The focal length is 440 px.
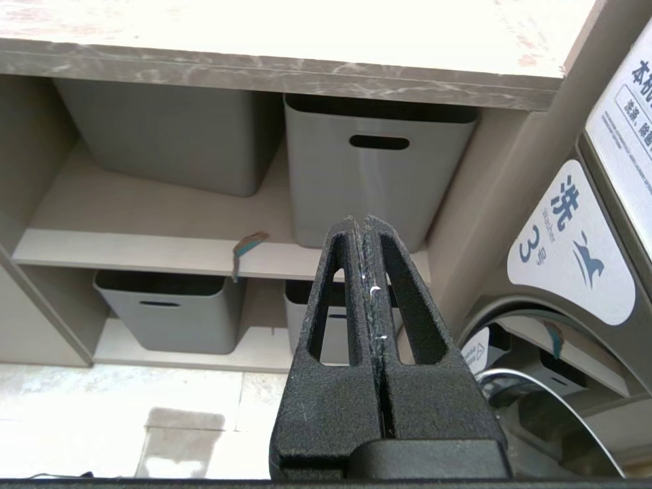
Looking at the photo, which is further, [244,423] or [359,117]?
[244,423]

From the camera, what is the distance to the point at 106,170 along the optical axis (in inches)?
34.90

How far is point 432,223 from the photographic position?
0.76m

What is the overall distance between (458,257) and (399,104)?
0.758ft

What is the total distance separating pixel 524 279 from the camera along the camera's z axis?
43.3 centimetres

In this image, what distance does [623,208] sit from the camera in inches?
11.80

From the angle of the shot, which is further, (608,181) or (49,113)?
(49,113)

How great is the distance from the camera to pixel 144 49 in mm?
392

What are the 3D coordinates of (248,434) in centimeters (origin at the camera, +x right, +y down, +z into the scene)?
(-17.9, 44.0, 102.2)

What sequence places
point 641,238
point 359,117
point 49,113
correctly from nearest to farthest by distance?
point 641,238, point 359,117, point 49,113

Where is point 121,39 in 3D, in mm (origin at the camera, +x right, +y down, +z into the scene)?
(-184, -184, 393)

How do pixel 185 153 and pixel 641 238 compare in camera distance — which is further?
pixel 185 153

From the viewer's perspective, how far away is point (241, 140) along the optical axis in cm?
74.1

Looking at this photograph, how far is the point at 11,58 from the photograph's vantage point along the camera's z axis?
0.40 m

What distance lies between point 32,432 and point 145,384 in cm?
25.6

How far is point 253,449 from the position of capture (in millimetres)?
1001

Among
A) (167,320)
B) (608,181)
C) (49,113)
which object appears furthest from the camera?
(167,320)

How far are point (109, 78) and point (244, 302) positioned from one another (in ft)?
2.75

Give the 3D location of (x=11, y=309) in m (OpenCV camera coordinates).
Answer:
(-0.610, 0.126, 0.848)

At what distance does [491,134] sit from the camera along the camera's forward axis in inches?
20.91

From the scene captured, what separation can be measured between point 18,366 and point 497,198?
1.17 m

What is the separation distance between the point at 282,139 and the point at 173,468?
2.472ft

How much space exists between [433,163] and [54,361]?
99.8 cm
